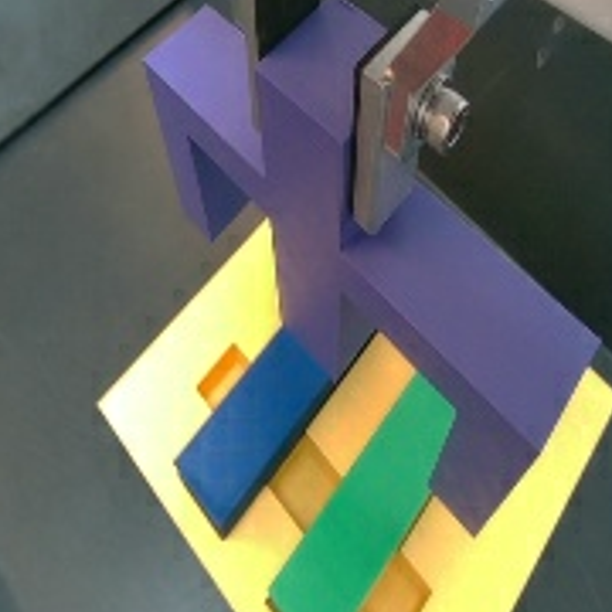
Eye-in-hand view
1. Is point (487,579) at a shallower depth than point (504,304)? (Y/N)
N
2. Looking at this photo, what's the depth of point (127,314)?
Somewhere near 402 millimetres.
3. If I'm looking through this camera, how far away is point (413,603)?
About 303 millimetres from the camera.
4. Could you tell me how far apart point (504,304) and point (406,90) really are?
The distance is about 58 millimetres.
